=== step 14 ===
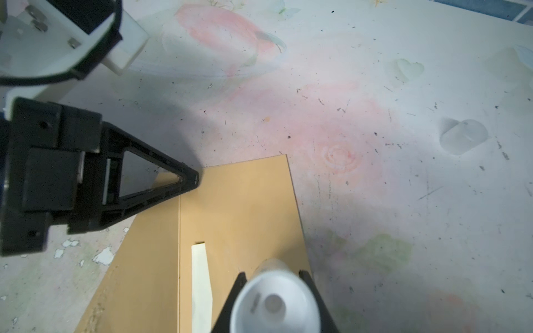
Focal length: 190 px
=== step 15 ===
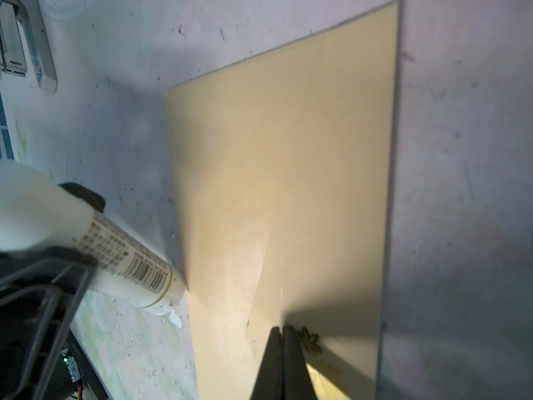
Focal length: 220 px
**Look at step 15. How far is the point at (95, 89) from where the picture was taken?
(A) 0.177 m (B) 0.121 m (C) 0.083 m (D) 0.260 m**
A

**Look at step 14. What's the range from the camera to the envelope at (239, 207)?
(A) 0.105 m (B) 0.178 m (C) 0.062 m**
B

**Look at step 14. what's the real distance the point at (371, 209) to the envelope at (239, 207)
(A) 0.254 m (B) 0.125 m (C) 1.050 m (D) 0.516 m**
B

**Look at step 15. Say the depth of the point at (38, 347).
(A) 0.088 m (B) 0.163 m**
A

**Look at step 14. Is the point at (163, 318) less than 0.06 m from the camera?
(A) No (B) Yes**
A

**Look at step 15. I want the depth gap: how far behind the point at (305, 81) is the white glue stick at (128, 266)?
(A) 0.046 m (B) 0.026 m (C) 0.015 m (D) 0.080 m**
B

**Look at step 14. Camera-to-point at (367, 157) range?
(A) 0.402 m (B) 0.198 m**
B

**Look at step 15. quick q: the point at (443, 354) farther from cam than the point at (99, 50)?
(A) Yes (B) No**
B

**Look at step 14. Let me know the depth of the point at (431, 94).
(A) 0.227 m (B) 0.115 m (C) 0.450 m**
A

